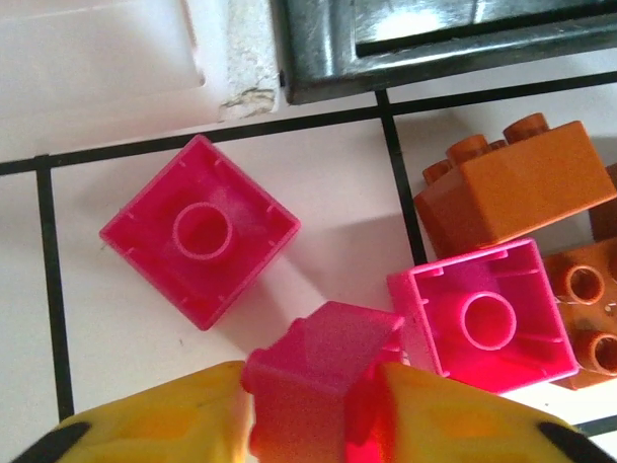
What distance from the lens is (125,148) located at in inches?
4.44

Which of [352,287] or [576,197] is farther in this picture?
[352,287]

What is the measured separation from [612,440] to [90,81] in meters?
0.156

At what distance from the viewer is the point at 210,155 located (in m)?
0.091

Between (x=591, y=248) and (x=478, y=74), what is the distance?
0.062 metres

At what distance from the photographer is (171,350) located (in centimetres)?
10.5

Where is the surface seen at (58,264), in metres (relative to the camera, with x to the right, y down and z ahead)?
(-0.067, 0.009, 0.106)

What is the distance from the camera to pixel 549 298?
0.089m

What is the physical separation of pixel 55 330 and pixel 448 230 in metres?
0.105

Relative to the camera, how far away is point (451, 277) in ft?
0.310

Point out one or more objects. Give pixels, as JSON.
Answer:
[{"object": "hot pink lego", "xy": [321, 360]}]

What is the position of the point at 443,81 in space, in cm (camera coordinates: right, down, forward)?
(4.2, -4.6, 12.4)

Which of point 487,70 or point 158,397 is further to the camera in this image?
point 487,70

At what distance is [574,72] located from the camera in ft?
0.420

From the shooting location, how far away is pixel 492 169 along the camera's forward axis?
0.286 feet

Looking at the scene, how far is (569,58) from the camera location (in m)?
0.129

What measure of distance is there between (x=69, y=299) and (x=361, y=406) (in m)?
0.080

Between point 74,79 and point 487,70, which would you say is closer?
point 74,79
